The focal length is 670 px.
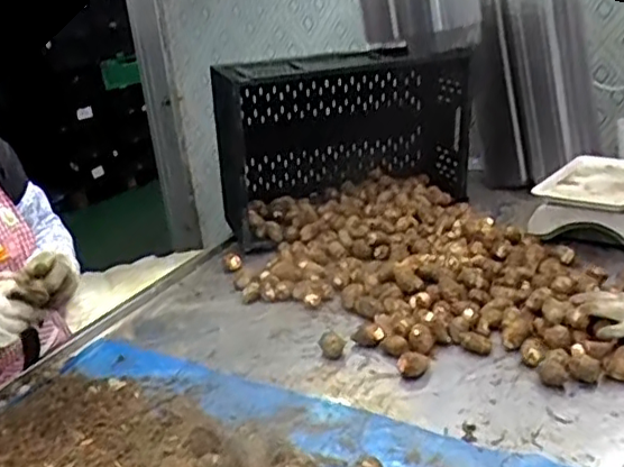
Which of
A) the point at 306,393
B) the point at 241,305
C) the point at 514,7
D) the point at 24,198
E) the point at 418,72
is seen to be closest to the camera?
the point at 306,393

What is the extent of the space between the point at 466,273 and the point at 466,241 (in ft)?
0.348

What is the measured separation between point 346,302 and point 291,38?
1.100 m

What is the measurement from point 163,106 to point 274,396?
1544mm

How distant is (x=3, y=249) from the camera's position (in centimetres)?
103.9

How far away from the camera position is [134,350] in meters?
1.174

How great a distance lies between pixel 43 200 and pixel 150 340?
312mm

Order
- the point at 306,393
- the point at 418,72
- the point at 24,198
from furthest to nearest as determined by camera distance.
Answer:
the point at 418,72 > the point at 24,198 > the point at 306,393

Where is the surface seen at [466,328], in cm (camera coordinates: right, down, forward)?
(25.2, 15.5, 109.3)

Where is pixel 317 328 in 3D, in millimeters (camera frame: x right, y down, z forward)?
(9, 168, 1186)

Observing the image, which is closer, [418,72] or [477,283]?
[477,283]

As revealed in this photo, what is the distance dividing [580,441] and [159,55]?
1.867 meters

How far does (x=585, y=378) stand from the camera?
0.948 m

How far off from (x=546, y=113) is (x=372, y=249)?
0.537m

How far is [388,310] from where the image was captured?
1.167 metres

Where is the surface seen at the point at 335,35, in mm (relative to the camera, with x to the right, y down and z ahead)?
(68, -584, 1975)

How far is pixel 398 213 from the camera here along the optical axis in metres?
1.458

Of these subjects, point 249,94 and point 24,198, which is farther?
point 249,94

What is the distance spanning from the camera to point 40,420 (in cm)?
97.7

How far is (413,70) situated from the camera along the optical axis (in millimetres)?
1604

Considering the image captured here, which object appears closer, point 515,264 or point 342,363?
point 342,363

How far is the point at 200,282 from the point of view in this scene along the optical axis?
4.637ft

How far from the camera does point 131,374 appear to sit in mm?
1106
